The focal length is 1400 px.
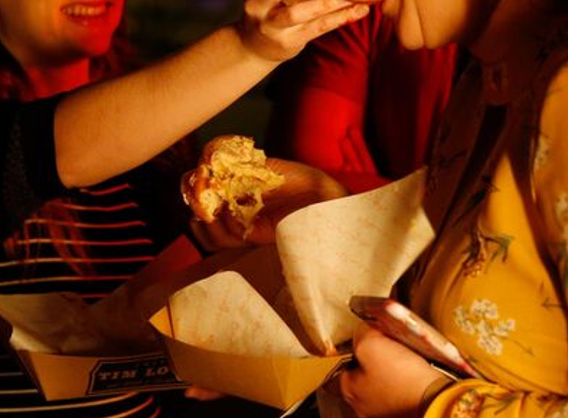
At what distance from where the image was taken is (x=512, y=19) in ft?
6.76

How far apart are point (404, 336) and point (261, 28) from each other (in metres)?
0.56

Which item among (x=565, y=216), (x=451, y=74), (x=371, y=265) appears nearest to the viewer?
(x=565, y=216)

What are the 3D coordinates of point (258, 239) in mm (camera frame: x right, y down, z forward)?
(-44, 53, 2416)

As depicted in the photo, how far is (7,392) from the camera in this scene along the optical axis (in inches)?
101

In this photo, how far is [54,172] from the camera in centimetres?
232

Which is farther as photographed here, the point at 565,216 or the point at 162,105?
the point at 162,105

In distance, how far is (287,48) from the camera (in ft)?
7.12

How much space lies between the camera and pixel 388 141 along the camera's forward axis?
3.12 m

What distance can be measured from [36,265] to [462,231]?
99 cm

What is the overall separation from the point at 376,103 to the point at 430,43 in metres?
0.95

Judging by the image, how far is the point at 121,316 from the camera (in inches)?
92.5

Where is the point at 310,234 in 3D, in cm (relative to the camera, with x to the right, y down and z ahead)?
(4, 4, 202)

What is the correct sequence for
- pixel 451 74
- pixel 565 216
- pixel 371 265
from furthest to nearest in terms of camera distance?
pixel 451 74
pixel 371 265
pixel 565 216

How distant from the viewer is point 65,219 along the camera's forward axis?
8.81 feet

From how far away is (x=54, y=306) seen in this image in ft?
7.63

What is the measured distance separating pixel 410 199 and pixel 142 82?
0.51 m

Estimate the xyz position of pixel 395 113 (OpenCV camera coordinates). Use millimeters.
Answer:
(246, -212, 3088)

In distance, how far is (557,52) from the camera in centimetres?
181

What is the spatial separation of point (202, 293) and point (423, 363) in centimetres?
35

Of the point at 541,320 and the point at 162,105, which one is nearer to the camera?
the point at 541,320

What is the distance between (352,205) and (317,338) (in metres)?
0.20
